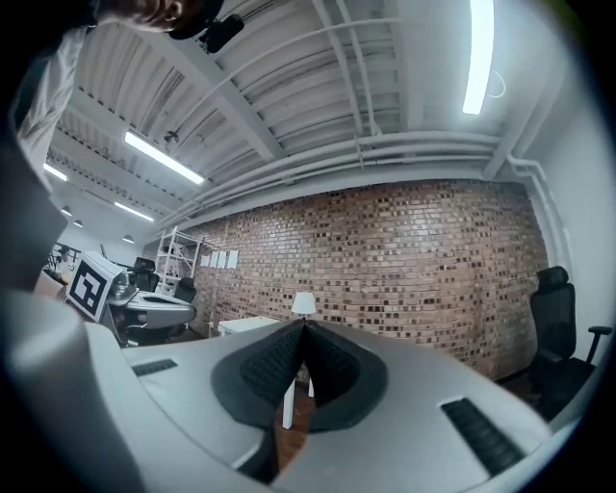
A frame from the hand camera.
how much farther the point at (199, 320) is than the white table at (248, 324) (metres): 0.79
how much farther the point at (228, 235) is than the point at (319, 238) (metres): 0.65
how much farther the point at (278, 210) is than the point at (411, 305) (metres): 0.90
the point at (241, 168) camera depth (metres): 2.03
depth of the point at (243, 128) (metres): 1.14
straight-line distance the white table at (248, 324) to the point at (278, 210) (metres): 1.47
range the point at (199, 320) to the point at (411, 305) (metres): 3.05
